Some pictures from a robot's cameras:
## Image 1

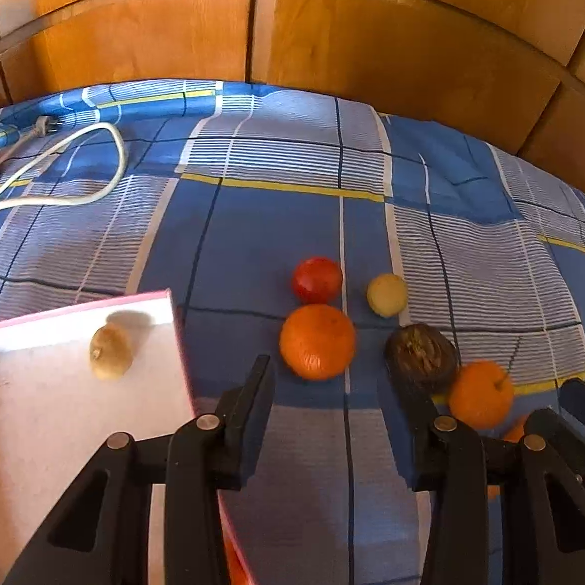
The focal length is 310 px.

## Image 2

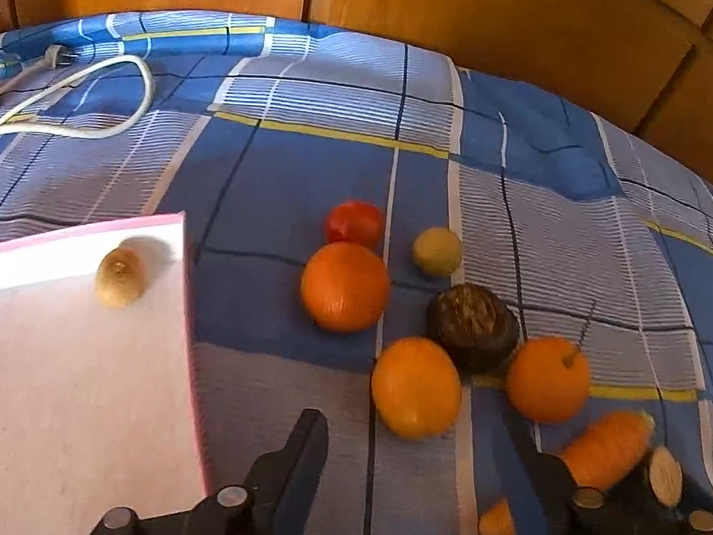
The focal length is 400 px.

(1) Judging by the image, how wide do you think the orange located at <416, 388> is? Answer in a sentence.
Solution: Side to side, the width of the orange located at <416, 388> is about 34 mm.
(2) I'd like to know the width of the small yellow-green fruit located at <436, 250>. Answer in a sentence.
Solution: Width-wise, the small yellow-green fruit located at <436, 250> comes in at 27 mm.
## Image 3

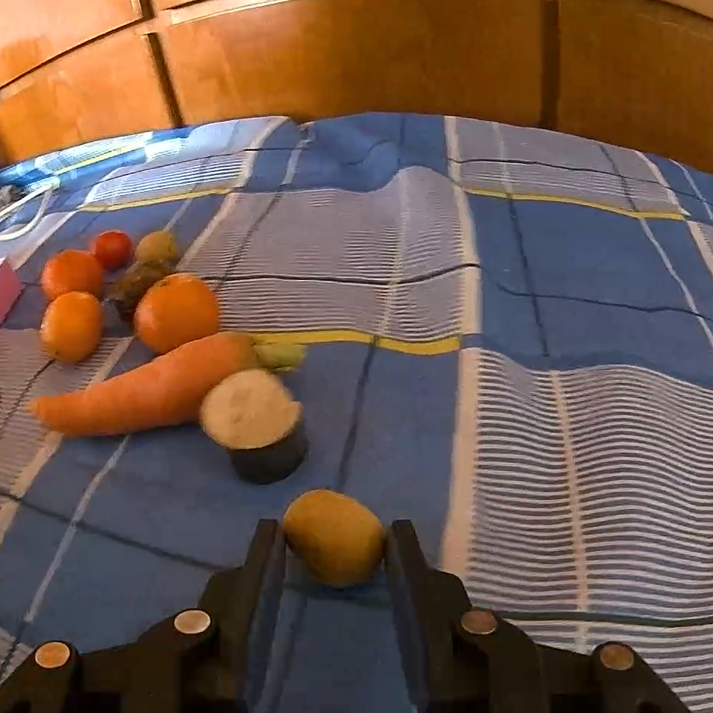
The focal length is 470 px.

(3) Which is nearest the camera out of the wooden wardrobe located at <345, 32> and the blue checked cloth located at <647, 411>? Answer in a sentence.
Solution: The nearer to the camera, of the wooden wardrobe located at <345, 32> and the blue checked cloth located at <647, 411>, is the blue checked cloth.
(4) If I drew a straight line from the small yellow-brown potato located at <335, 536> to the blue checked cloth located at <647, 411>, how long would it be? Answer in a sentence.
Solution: The real-world distance between the small yellow-brown potato located at <335, 536> and the blue checked cloth located at <647, 411> is approximately 134 mm.
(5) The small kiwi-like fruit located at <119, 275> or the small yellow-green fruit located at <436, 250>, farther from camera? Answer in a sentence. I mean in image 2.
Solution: From the camera's viewpoint, the farther of the small kiwi-like fruit located at <119, 275> and the small yellow-green fruit located at <436, 250> is the small yellow-green fruit.
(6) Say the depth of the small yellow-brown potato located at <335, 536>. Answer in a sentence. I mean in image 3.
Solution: Measured from the camera, the small yellow-brown potato located at <335, 536> is 117 mm away.
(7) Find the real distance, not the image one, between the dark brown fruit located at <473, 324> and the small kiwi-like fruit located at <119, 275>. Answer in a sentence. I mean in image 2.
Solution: Measured point to point, the dark brown fruit located at <473, 324> and the small kiwi-like fruit located at <119, 275> are 158 mm apart.
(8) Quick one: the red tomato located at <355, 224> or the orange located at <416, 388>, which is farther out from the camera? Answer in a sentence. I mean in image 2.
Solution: Of the orange located at <416, 388> and the red tomato located at <355, 224>, the one farther from the camera is the red tomato.
